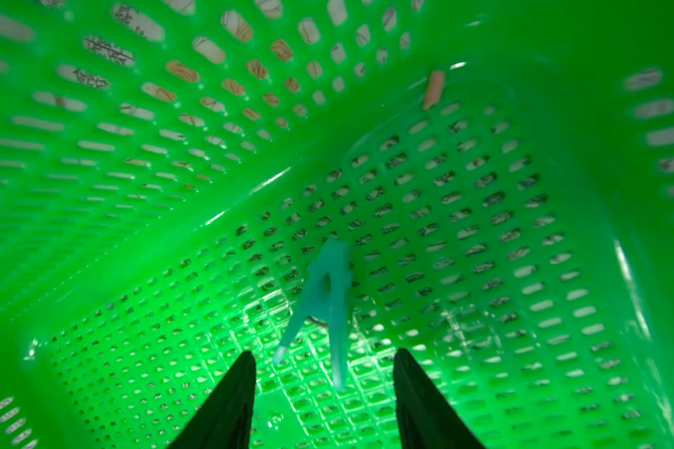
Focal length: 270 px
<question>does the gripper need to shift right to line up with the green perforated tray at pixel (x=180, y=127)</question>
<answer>No.</answer>
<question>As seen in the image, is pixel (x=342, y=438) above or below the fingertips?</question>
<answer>Below.</answer>
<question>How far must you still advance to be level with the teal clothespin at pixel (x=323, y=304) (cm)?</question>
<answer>2.3</answer>
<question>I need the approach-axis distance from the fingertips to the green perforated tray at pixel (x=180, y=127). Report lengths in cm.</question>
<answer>2.2</answer>
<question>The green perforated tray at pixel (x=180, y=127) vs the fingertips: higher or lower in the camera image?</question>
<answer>Higher.</answer>
